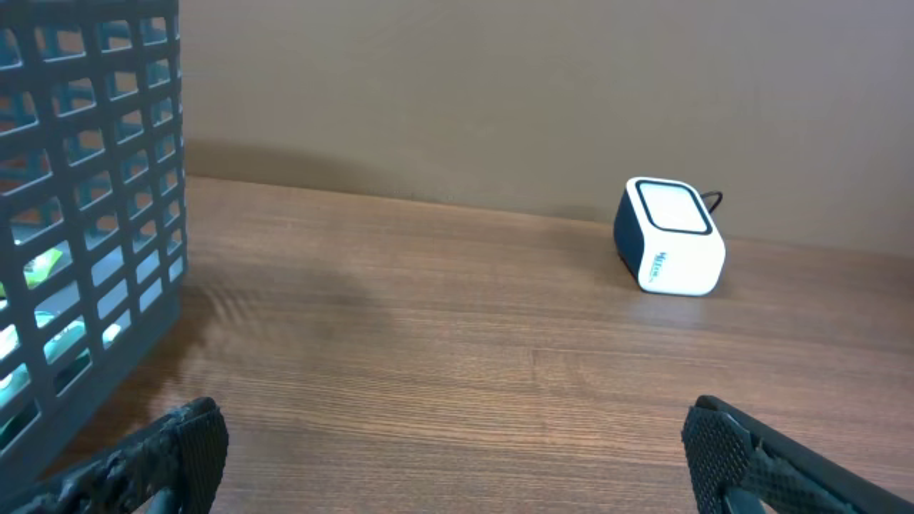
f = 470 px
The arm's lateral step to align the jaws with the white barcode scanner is 21.7 cm right.
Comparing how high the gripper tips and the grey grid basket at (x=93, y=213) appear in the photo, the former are lower.
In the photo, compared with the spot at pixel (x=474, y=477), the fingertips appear higher.
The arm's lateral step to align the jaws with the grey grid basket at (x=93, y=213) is 19.0 cm left.
